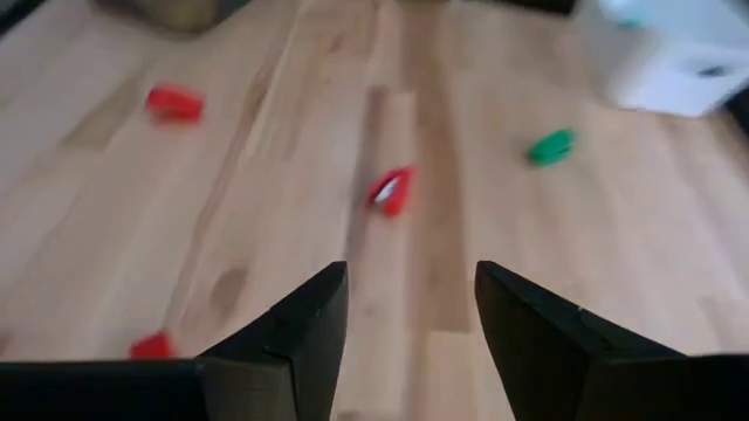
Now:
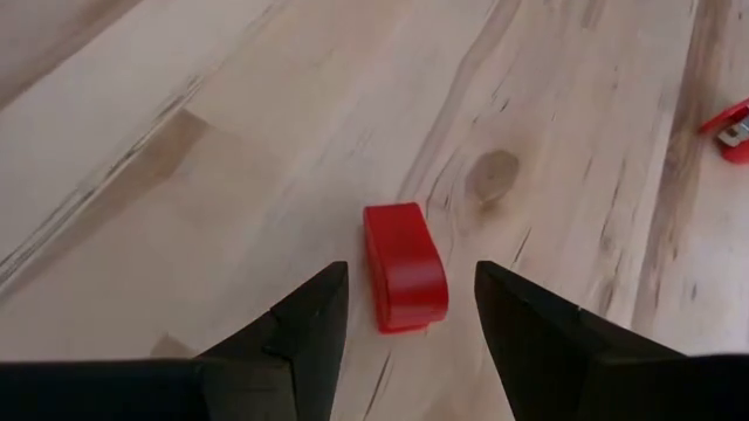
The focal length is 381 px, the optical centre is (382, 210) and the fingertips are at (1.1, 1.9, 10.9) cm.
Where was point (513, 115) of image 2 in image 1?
[238, 241]
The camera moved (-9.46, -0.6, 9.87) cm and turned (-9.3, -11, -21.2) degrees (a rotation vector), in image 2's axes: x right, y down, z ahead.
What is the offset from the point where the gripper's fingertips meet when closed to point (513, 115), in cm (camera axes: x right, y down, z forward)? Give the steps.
In image 1: (238, 241)
Lens distortion: small
Without the rotation = (238, 241) rotated by (9.3, 11, 21.2) degrees = (324, 141)
Shift in x = 324 - 513 = -189 px
Pixels from centre = 324 - 382 = -58 px
Depth = (focal length * move right - pixels from centre * move ahead) / shift = (381 * (-9.46) - (-58) * 9.87) / (-189) = (-3604.26 - (-572.46)) / (-189) = -3031.8 / (-189) = 16.0 cm
Right of the camera = (x - centre x) * depth / focal length = (513 - 382) * 16.0 / 381 = 5.5 cm
Down from the camera = (y - centre y) * depth / focal length = (115 - 210) * 16.0 / 381 = -4.0 cm
From the fingertips = (right, down, depth) - fingertips = (5.5, -4.0, 16.0) - (1.1, 1.9, 10.9) = (4.4, -5.9, 5.1) cm
Between the fingers? no
